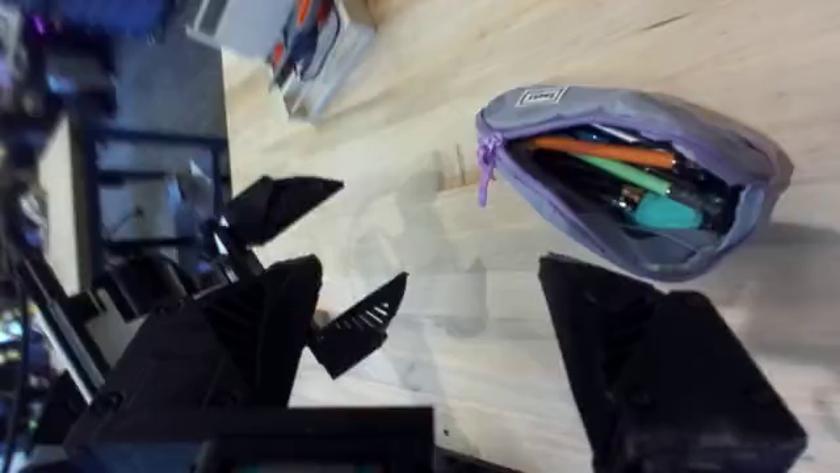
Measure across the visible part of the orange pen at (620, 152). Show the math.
Actual size ≈ 10.2 cm
Edges: (535, 139), (674, 161)
Apparent size = √((674 - 535)² + (161 - 139)²) = 141 px
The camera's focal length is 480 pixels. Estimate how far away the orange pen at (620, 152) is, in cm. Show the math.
Distance = focal length × actual size / apparent size = 480 × 10.2 / 141 = 34.7 cm
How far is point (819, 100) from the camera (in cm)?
29.7
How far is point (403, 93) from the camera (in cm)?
56.9
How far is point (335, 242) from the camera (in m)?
0.69
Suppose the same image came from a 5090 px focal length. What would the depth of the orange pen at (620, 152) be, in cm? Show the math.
Distance = focal length × actual size / apparent size = 5090 × 10.2 / 141 = 368.2 cm
